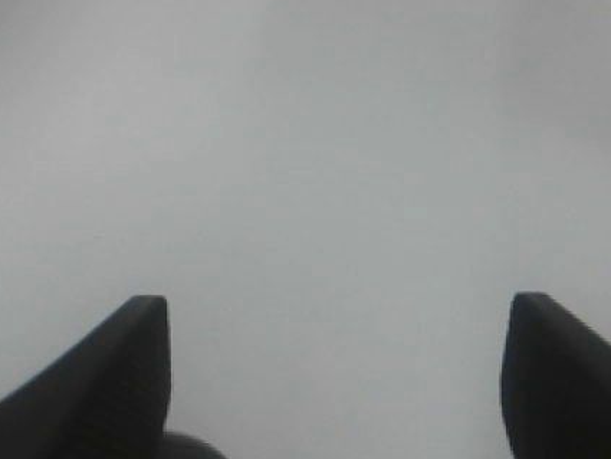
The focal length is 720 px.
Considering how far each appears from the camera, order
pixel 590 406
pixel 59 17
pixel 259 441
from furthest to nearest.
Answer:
pixel 59 17
pixel 259 441
pixel 590 406

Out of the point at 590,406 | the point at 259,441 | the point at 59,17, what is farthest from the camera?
the point at 59,17

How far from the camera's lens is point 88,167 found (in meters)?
0.408

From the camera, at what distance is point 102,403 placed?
0.090 m

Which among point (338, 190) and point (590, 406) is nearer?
point (590, 406)

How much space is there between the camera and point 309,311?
14.18 inches

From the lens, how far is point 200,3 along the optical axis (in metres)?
0.459

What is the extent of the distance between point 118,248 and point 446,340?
17.4cm

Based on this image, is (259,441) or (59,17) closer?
(259,441)

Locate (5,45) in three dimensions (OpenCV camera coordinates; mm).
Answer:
(-189, -117, 456)

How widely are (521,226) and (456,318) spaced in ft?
0.202

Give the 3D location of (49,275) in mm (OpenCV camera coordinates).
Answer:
(-130, 23, 379)

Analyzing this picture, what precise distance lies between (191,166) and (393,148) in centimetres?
11.3

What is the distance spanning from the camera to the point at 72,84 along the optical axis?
438mm

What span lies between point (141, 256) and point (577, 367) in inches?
12.29

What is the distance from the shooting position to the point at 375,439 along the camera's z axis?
33.1 cm

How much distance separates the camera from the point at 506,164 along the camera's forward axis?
0.387m

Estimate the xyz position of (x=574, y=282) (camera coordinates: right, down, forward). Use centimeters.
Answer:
(13.2, 2.6, 35.4)

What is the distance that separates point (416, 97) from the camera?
413 mm

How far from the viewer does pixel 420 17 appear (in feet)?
1.447

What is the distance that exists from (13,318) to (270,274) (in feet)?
0.420

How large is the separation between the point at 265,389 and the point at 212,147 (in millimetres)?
140

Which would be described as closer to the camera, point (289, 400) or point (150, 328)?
point (150, 328)
